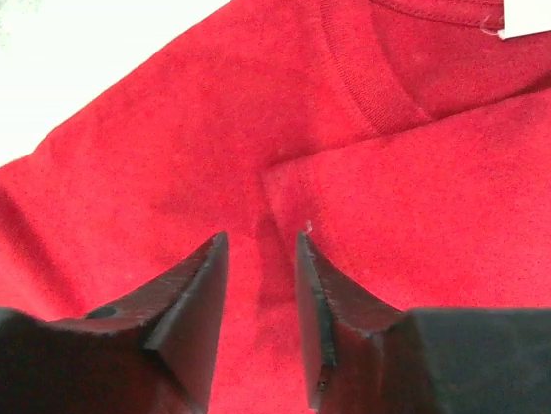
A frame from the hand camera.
> What's the distance from my viewpoint to the surface at <481, 181>? Round it.
17 centimeters.
> Measure the straight-line distance from the surface at <199, 163> to the surface at <50, 37>. Round it.
Straight line: 9 centimeters.
> How far off is the surface at <359, 243> from whoever took this picture? Round it.
That's 18 centimeters.
> Compute the norm of the vector from the surface at <339, 305> to the surface at <394, 159>. Round it.
Just about 11 centimeters.
> Estimate the extra distance from the camera to the surface at <394, 159> compared with the surface at <339, 305>. Round it.
Approximately 9 centimeters.
> How far is the surface at <359, 243> to the surface at <481, 181>? Round it.
It's about 6 centimeters.
